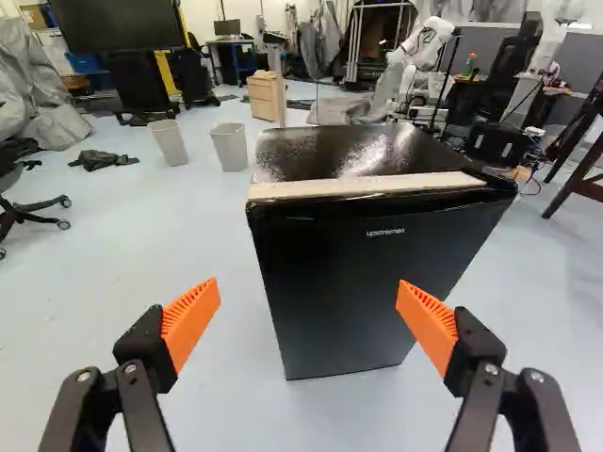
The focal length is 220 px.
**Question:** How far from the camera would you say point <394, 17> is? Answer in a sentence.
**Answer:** Point <394, 17> sits 3.94m from the camera.

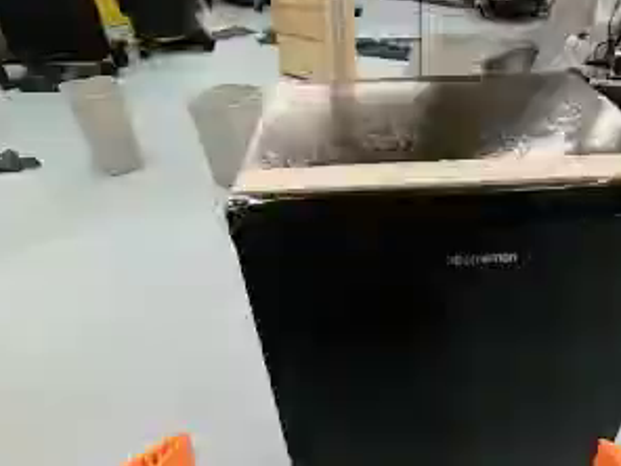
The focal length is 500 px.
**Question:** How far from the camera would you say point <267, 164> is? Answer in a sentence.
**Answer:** Point <267, 164> sits 0.57m from the camera.

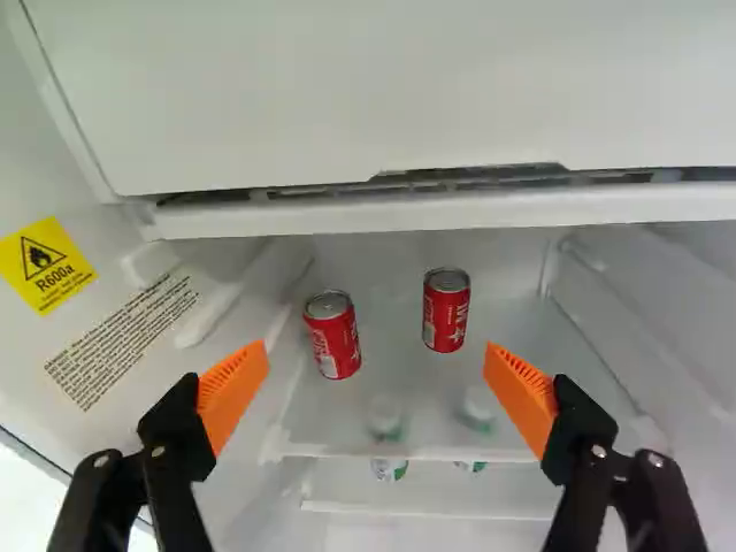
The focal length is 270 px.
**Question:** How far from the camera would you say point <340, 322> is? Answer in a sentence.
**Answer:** Point <340, 322> sits 0.29m from the camera.

